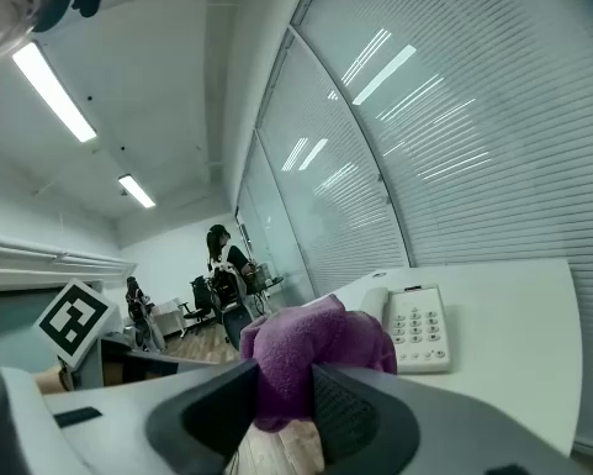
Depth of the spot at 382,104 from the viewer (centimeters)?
It's roughly 69.9 centimeters from the lens.
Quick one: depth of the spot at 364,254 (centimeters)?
Around 105.7 centimeters.
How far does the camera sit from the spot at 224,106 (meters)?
The camera is 2.653 meters from the spot at 224,106.
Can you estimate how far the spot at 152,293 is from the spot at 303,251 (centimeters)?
415.5 centimeters or so.
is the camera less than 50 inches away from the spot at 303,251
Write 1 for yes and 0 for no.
0
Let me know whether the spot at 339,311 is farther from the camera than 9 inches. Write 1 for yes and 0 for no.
0
